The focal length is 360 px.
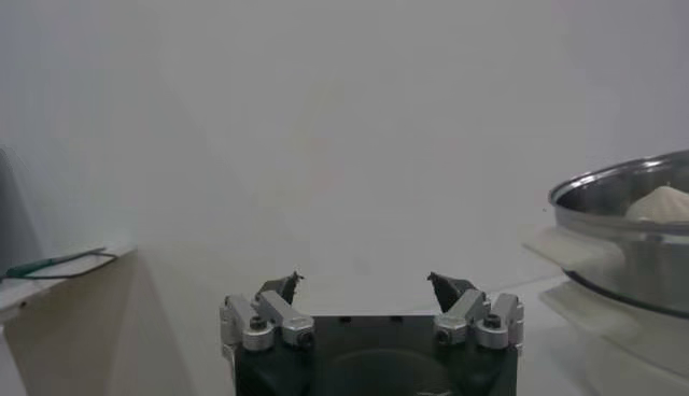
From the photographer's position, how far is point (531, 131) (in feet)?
2.03

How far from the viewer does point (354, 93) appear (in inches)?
24.24

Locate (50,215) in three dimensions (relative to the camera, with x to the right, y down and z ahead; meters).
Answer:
(-0.577, 0.032, 0.682)

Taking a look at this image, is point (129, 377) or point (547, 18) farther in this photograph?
point (129, 377)

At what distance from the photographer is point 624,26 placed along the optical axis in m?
0.58

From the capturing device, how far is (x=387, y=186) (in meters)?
0.65

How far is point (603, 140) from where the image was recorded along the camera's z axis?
0.62 meters

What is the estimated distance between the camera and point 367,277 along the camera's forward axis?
2.250 ft

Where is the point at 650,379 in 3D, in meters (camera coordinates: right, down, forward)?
(0.257, 0.152, 0.297)

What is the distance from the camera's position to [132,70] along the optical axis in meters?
0.62

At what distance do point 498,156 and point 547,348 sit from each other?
0.32 metres

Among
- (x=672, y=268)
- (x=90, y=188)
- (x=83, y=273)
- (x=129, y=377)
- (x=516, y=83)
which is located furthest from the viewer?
(x=129, y=377)

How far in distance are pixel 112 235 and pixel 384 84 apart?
0.59 meters

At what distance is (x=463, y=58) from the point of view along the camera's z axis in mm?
598

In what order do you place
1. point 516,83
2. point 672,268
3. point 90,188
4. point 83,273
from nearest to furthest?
point 672,268 < point 83,273 < point 516,83 < point 90,188

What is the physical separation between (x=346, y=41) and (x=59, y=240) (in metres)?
0.67

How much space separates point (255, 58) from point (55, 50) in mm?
358

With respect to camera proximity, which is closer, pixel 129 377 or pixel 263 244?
pixel 263 244

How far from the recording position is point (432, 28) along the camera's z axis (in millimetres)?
591

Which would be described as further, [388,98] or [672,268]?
[388,98]

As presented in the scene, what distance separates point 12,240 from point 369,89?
76.0 cm

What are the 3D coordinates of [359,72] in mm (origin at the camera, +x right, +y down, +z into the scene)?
(22, -218, 609)

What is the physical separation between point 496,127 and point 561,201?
0.849ft
